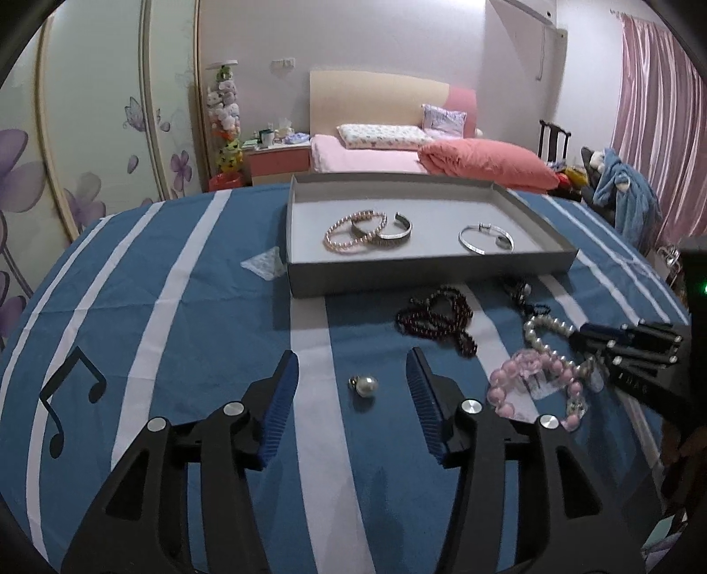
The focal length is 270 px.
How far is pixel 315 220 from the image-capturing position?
0.311 m

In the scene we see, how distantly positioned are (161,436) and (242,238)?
25.6 cm

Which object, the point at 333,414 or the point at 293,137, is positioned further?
the point at 293,137

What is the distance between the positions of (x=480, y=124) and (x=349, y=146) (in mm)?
1484

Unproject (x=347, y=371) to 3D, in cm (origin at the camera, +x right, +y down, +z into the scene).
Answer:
(-0.4, 5.4, 16.9)

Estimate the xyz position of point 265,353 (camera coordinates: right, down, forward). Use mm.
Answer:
(-60, 45, 176)

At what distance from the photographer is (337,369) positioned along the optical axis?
0.170m

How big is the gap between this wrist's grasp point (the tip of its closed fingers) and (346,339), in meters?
0.058

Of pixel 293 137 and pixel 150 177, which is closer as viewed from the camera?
pixel 150 177

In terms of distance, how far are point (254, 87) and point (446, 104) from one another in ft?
5.217

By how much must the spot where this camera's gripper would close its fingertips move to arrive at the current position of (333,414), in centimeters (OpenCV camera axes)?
(-1.1, 4.0, 1.6)

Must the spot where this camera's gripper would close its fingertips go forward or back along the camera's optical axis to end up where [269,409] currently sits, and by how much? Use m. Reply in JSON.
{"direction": "back", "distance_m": 0.054}

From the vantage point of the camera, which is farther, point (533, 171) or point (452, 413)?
point (533, 171)

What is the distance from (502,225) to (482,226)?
0.048 m

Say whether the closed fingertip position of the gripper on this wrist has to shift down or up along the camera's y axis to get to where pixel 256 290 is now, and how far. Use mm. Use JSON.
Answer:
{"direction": "up", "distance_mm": 32}

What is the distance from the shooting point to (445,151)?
4.003 ft

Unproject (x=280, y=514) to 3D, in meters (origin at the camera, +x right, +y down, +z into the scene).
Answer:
(-0.037, 0.116, 0.099)

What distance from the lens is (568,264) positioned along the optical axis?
254 mm

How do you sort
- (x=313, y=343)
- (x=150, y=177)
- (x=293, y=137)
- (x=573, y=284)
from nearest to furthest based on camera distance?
1. (x=313, y=343)
2. (x=573, y=284)
3. (x=150, y=177)
4. (x=293, y=137)

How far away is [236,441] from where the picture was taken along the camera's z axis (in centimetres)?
6.3

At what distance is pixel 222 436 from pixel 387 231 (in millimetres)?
270

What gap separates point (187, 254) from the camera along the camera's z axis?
257 millimetres

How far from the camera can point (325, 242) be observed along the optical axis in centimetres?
27.1

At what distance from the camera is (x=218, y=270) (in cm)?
23.9

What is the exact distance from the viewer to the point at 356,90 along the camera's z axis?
172.5cm

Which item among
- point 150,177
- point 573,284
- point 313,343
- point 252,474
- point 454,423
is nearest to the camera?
point 454,423

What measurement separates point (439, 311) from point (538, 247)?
21.0 cm
